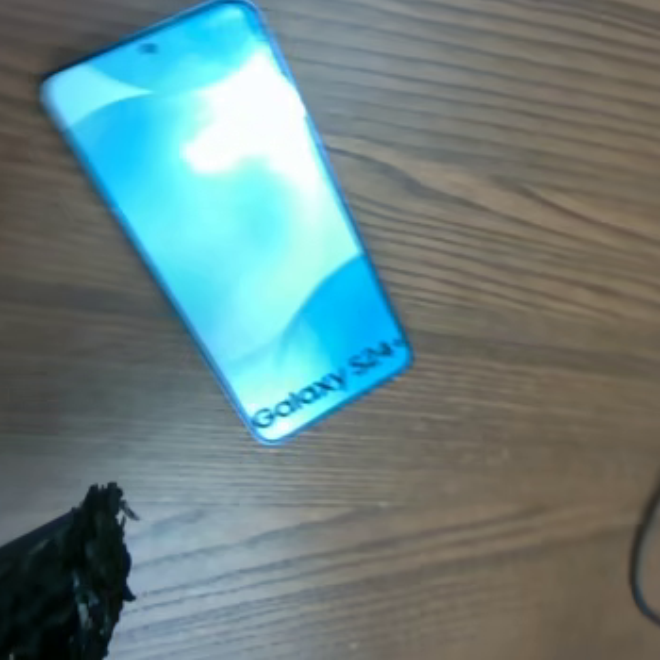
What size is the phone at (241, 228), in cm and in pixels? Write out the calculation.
Real size ≈ 15.5 cm
Endpoints: (138, 34), (336, 408)
Apparent size = √((336 - 138)² + (408 - 34)²) = 423 px
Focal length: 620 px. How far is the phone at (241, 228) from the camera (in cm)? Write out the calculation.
Depth = focal length × real size / apparent size = 620 × 15.5 / 423 = 22.7 cm
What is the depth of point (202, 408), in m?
0.25
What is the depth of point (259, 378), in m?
0.24
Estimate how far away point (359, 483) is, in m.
0.29
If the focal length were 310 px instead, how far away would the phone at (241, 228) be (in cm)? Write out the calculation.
Depth = focal length × real size / apparent size = 310 × 15.5 / 423 = 11.4 cm
